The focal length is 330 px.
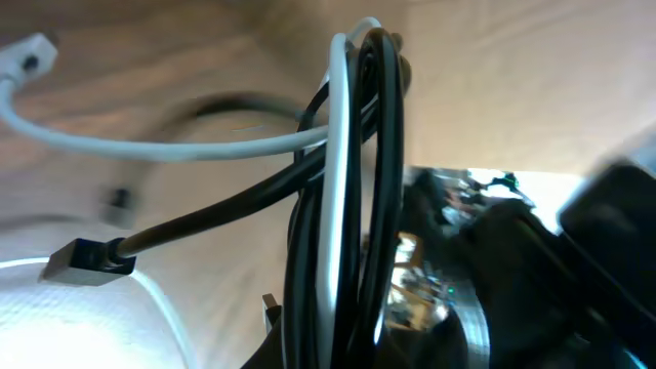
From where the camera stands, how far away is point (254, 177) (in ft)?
1.020

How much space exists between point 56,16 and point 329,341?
0.642 ft

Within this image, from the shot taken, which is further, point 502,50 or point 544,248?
point 502,50

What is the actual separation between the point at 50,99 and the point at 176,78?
76mm

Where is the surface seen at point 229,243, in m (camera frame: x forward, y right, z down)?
(0.290, -0.088, 0.051)

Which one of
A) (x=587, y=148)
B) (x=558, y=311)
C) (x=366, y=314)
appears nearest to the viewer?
(x=366, y=314)

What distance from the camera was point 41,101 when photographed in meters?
0.158

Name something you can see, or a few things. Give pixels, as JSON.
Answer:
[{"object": "black plug", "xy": [83, 260]}]

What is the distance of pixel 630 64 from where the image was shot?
600 millimetres

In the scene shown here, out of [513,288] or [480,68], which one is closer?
[513,288]

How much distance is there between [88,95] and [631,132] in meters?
0.887

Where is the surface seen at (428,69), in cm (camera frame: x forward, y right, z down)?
(75.1, 22.3, -26.2)

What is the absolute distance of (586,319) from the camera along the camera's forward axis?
0.114 metres

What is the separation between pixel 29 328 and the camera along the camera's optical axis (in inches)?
6.51

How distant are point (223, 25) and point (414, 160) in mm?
732

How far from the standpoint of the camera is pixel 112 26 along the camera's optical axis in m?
0.182

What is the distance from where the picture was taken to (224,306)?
0.296 metres

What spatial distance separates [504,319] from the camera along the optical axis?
0.387 ft
